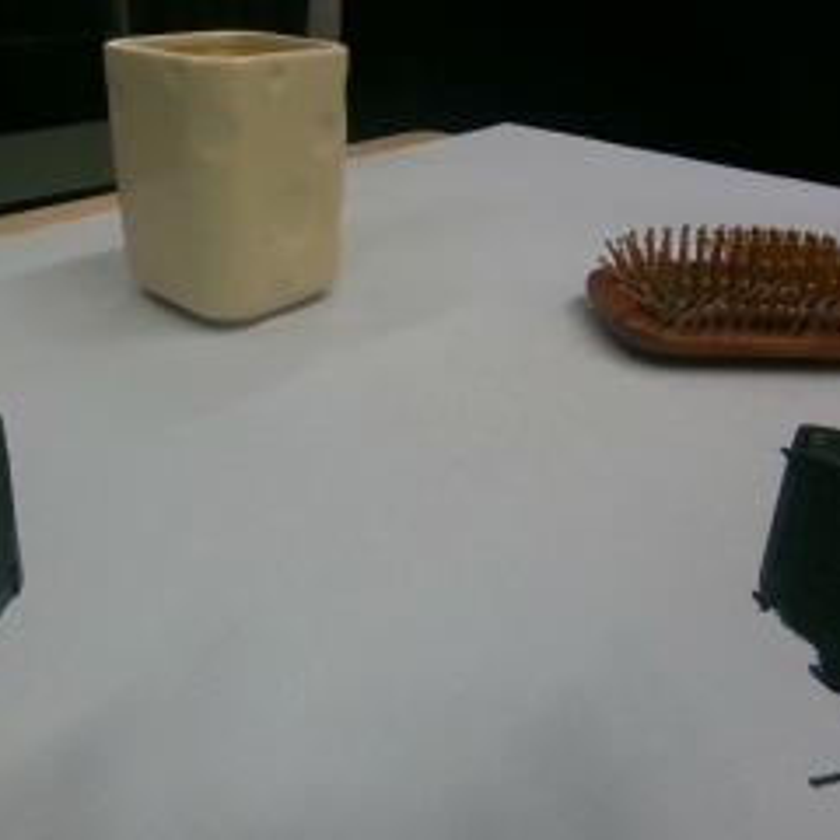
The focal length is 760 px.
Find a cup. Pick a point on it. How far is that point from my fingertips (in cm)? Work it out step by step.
Where the fingertips would meet: at (387, 464), depth ≈ 11.2 cm
Cup: at (229, 166), depth ≈ 29.5 cm
Forward = object depth − fingertip depth = 29.5 − 11.2 = 18.3 cm
Right of the fingertips ≈ -4.4 cm
Down from the fingertips ≈ -10.5 cm
Distance = √(forward² + right² + down²) = √(18.3² + (-4.4)² + (-10.5)²) = 21.6 cm
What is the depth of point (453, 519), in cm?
22.9
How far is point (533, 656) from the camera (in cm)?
18.6
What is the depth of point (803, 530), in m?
0.086
